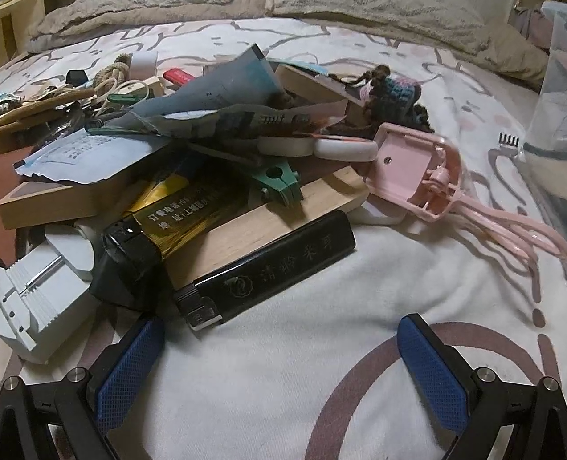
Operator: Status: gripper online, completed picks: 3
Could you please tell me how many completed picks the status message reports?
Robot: The status message reports 3 completed picks.
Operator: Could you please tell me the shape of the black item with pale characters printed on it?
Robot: It is a long, narrow bar shape.
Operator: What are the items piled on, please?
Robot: A white cloth with brown markings
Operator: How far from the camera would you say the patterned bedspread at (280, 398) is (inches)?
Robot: Roughly 3.1 in
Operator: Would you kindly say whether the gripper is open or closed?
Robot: The gripper is open.
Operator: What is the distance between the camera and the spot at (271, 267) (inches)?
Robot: Roughly 4.2 in
